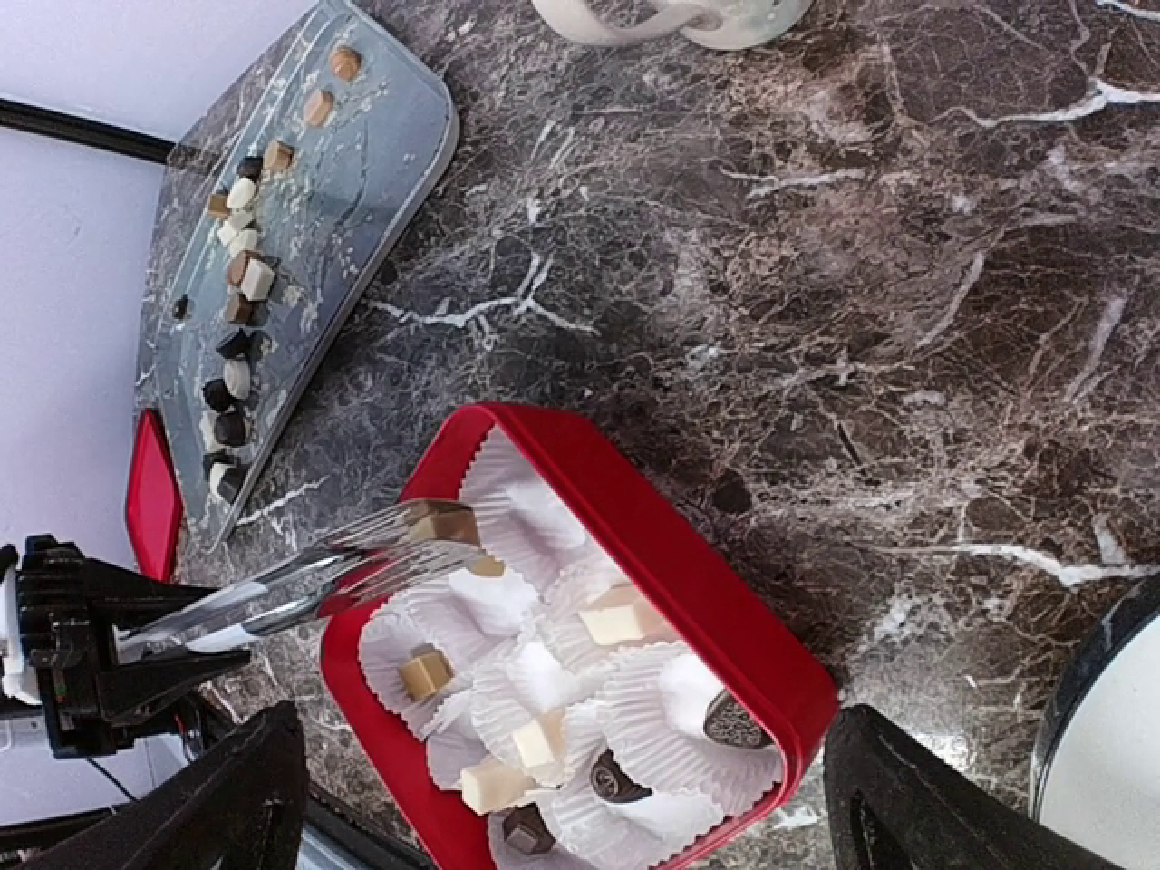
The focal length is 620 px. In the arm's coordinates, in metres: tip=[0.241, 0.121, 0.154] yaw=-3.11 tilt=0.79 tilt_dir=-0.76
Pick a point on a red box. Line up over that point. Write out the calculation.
Red box: at (734, 633)
Going straight down, the gripper lands at: (797, 600)
Offset right in the picture ≈ -0.012 m
Offset up in the picture ≈ -0.006 m
Picture right, in the arm's axes = (cos(yaw), sin(yaw)) = (cos(-3.11), sin(-3.11)) = (-1.000, -0.032)
Picture up, in the arm's axes = (-sin(yaw), cos(yaw)) = (0.032, -1.000)
Move = offset right · picture right + offset up · picture up = -0.012 · (-1.000, -0.032) + (-0.006) · (0.032, -1.000) = (0.012, 0.006) m
Goal = tip + move = (0.241, 0.121) + (0.012, 0.006) = (0.253, 0.127) m
Distance to move = √(0.012² + 0.006²) = 0.013 m
Lined up already (within 0.02 m)? 0.013 < 0.02, so yes
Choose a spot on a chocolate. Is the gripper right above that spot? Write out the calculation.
Chocolate: at (609, 780)
Going straight down, the gripper lands at: (797, 600)
Offset right in the picture ≈ -0.073 m
Offset up in the picture ≈ -0.083 m
Picture right, in the arm's axes = (cos(yaw), sin(yaw)) = (cos(-3.11), sin(-3.11)) = (-1.000, -0.032)
Picture up, in the arm's axes = (-sin(yaw), cos(yaw)) = (0.032, -1.000)
Move = offset right · picture right + offset up · picture up = -0.073 · (-1.000, -0.032) + (-0.083) · (0.032, -1.000) = (0.070, 0.085) m
Goal = tip + move = (0.241, 0.121) + (0.070, 0.085) = (0.311, 0.206) m
Distance to move = √(0.070² + 0.085²) = 0.110 m
Lined up (within 0.02 m)? 0.110 ≥ 0.02, so no
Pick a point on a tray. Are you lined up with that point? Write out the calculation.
Tray: at (332, 212)
Going straight down, the gripper lands at: (797, 600)
Offset right in the picture ≈ -0.298 m
Offset up in the picture ≈ 0.234 m
Picture right, in the arm's axes = (cos(yaw), sin(yaw)) = (cos(-3.11), sin(-3.11)) = (-1.000, -0.032)
Picture up, in the arm's axes = (-sin(yaw), cos(yaw)) = (0.032, -1.000)
Move = offset right · picture right + offset up · picture up = -0.298 · (-1.000, -0.032) + 0.234 · (0.032, -1.000) = (0.305, -0.224) m
Goal = tip + move = (0.241, 0.121) + (0.305, -0.224) = (0.546, -0.103) m
Distance to move = √(0.305² + (-0.224)²) = 0.378 m
Lined up (within 0.02 m)? 0.378 ≥ 0.02, so no
